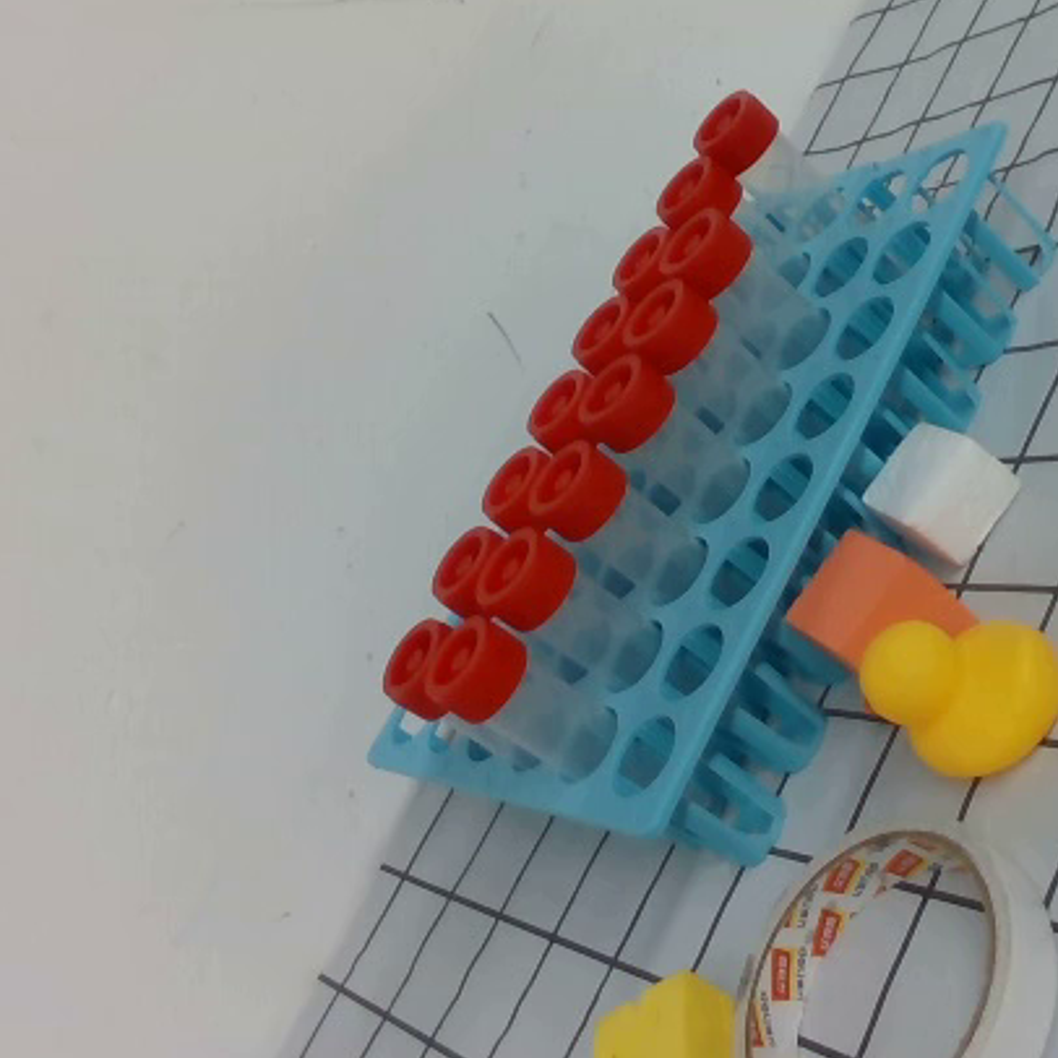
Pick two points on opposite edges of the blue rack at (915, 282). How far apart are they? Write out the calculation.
True size ≈ 27.2 cm
Edge pixels: (556, 814), (1020, 204)
Apparent size = √((1020 − 556)² + (814 − 204)²) = 766 px
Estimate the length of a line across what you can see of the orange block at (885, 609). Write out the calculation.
True size ≈ 3.5 cm
Edge pixels: (847, 664), (919, 564)
Apparent size = √((919 − 847)² + (664 − 564)²) = 123 px
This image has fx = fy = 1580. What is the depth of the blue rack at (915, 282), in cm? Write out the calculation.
Depth = focal length × true size / apparent size = 1580 × 27.2 / 766 = 56.1 cm
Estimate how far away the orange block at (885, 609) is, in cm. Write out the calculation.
Depth = focal length × true size / apparent size = 1580 × 3.5 / 123 = 45.0 cm
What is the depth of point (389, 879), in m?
0.646
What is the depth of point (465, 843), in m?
0.621
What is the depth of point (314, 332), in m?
0.654
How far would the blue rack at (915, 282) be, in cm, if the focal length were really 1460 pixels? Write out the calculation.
Depth = focal length × true size / apparent size = 1460 × 27.2 / 766 = 51.8 cm
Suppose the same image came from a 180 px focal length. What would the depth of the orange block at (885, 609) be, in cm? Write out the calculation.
Depth = focal length × true size / apparent size = 180 × 3.5 / 123 = 5.1 cm
